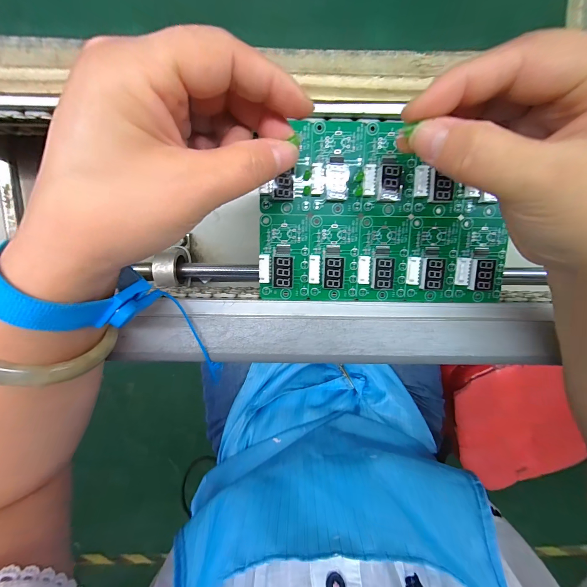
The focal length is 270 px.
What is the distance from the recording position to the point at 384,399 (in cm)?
33.8

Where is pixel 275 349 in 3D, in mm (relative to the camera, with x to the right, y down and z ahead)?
(-13, 42, 203)

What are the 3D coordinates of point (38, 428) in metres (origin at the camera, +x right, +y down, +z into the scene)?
(-0.157, 0.083, 0.169)

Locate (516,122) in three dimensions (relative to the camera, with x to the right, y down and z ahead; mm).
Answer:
(104, -80, 128)

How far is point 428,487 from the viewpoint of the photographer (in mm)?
191

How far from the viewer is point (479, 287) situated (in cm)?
20.1

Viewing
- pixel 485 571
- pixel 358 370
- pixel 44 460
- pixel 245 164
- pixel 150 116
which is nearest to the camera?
pixel 150 116

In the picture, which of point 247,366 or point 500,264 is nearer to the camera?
point 500,264

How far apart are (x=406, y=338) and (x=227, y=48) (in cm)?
19.3

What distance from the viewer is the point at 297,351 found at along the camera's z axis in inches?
8.00

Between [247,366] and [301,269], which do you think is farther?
[247,366]

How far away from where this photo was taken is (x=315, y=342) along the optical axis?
203mm

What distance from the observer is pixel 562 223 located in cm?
10.8

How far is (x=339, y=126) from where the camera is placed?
18.8cm

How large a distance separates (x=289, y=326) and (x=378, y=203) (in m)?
0.11

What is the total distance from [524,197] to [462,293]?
4.45 inches

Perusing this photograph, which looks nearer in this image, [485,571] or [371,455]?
[485,571]

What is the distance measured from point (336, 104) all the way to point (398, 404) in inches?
12.79

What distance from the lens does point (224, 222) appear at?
0.31m

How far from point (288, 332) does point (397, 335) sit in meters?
0.08

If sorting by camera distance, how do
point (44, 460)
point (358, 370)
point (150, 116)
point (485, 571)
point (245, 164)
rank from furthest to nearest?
1. point (358, 370)
2. point (44, 460)
3. point (485, 571)
4. point (245, 164)
5. point (150, 116)

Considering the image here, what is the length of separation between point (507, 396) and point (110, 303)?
705 mm

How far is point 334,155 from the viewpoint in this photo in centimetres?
19.1
